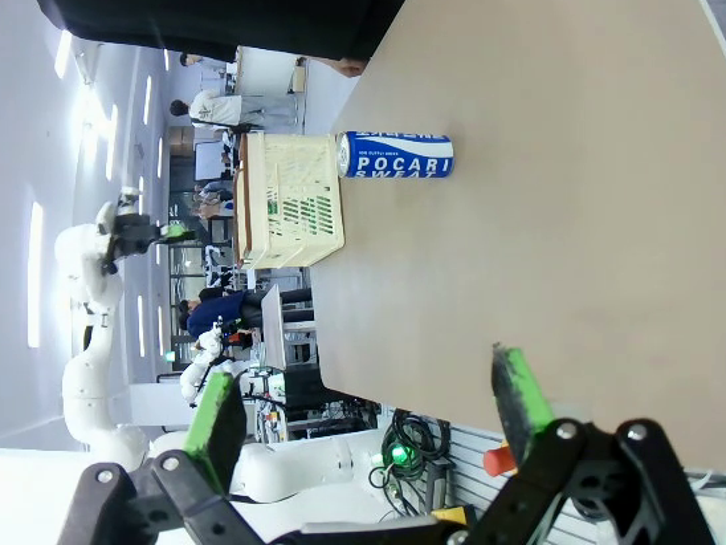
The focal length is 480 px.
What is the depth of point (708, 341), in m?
0.259
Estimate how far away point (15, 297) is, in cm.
270.1
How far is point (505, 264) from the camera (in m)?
0.478
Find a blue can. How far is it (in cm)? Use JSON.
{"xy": [396, 157], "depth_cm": 51.4}
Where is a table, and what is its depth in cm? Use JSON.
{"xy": [584, 199], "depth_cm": 37.1}
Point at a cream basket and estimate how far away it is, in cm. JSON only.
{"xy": [290, 207], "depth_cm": 94.8}
